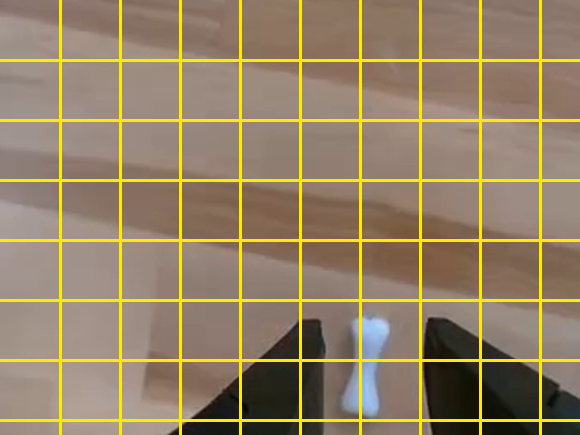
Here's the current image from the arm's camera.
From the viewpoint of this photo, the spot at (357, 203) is 136 mm away.
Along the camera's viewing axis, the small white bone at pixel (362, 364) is 139 mm out.
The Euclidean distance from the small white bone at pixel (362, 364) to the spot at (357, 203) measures 40 mm.
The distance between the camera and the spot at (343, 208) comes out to 136 mm.
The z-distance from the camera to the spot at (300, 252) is 138 mm.
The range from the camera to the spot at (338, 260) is 138 mm.
